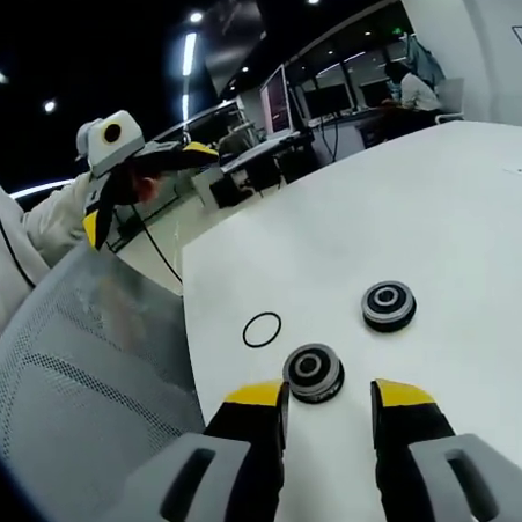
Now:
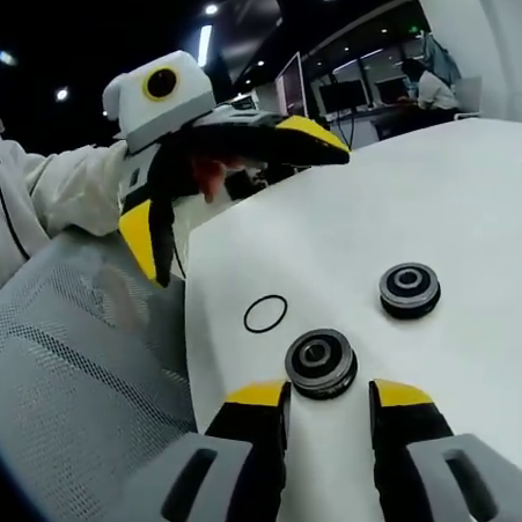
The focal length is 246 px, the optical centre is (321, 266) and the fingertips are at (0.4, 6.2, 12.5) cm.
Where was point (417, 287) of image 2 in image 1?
[394, 304]
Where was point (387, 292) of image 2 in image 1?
[368, 309]
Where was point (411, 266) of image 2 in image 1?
[388, 285]
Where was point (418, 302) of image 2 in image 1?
[395, 317]
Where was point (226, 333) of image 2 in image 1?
[226, 348]
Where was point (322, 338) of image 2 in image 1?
[313, 352]
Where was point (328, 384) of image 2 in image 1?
[321, 390]
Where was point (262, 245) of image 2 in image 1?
[254, 263]
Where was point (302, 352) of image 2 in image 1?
[297, 364]
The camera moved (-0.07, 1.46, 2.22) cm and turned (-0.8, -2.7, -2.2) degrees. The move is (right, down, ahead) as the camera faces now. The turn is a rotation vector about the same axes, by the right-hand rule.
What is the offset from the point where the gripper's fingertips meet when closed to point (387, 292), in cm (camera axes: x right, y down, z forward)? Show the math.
In image 1: (368, 309)
Lens distortion: small
Without the rotation = (368, 309) rotated by (0.8, 2.7, 2.2) degrees = (378, 308)
Disparity in y = 308 - 292 = 16 px
Pixels from centre = 308 - 266 = 42 px
Depth = (focal length × move down - pixels from centre × move ahead) / disparity = (246 × 1.46 - 42 × 2.22) / 16 = (359.16 - 93.24) / 16 = 265.92 / 16 = 16.6 cm
Right of the camera ≈ 4.6 cm
Down from the camera ≈ 1.8 cm
Offset = (right, down, depth) - fingertips = (4.6, 1.8, 16.6) - (0.4, 6.2, 12.5) = (4.2, -4.4, 4.1) cm
Is that point where the fingertips would close? no
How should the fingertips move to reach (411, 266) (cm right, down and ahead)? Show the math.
In image 1: (388, 285)
Lens distortion: small
Without the rotation = (388, 285) rotated by (0.8, 2.7, 2.2) degrees = (400, 285)
Disparity in y = 285 - 266 = 19 px
Pixels from centre = 285 - 266 = 19 px
Depth = (focal length × move down - pixels from centre × move ahead) / disparity = (246 × 1.46 - 19 × 2.22) / 19 = (359.16 - 42.18) / 19 = 316.98 / 19 = 16.7 cm
Right of the camera ≈ 6.4 cm
Down from the camera ≈ 0.0 cm
Offset = (right, down, depth) - fingertips = (6.4, 0.0, 16.7) - (0.4, 6.2, 12.5) = (6.0, -6.2, 4.2) cm
Is that point where the fingertips would close? no
